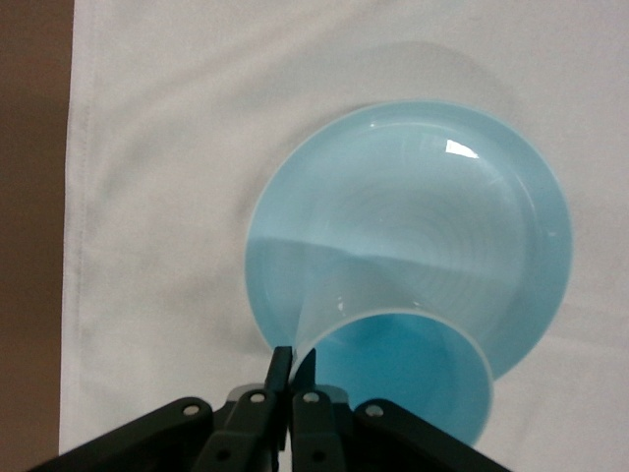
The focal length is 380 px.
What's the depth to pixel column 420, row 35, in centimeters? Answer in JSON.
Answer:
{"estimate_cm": 20}
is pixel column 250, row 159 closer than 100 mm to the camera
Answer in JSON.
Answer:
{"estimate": false}
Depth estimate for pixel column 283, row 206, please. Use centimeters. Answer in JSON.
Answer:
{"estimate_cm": 22}
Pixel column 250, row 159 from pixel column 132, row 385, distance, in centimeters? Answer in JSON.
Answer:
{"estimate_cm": 17}
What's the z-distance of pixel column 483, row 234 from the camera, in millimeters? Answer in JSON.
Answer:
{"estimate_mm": 227}
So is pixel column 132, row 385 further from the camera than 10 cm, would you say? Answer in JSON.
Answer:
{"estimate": true}
